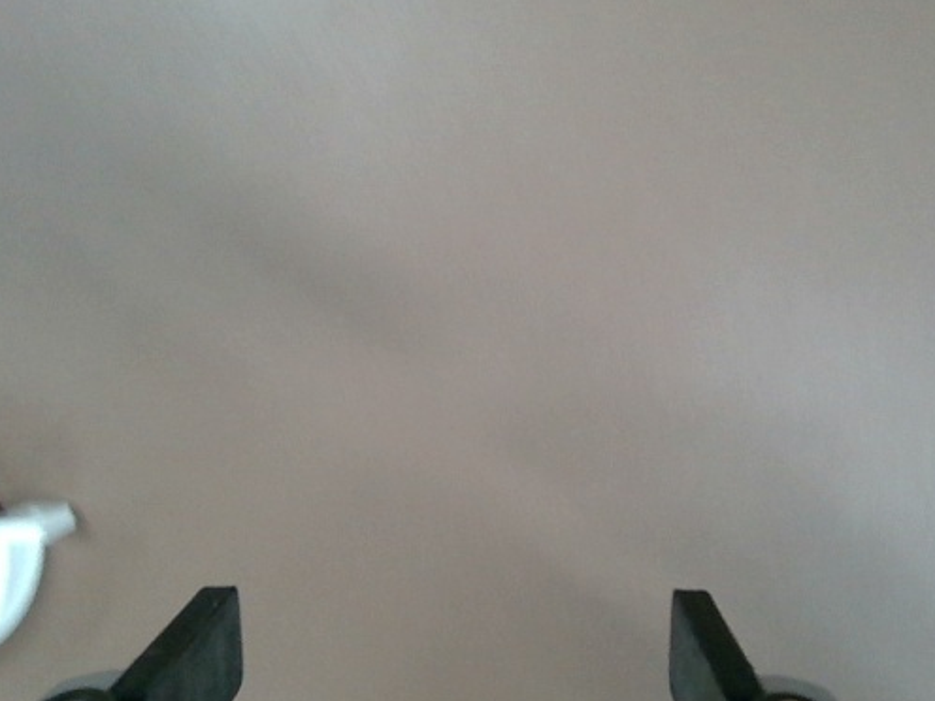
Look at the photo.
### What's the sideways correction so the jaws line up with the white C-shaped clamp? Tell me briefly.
Around 0.213 meters to the left.

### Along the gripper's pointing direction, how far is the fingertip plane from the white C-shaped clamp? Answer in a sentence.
It's 0.167 meters.

